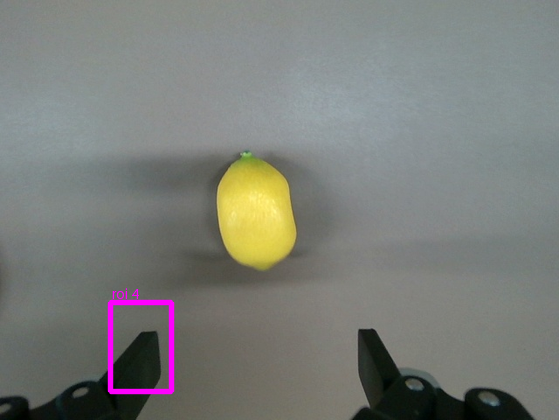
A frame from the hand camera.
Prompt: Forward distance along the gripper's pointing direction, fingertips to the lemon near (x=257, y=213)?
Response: 8.9 cm

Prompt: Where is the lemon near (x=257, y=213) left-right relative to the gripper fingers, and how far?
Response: Left: 0.6 cm

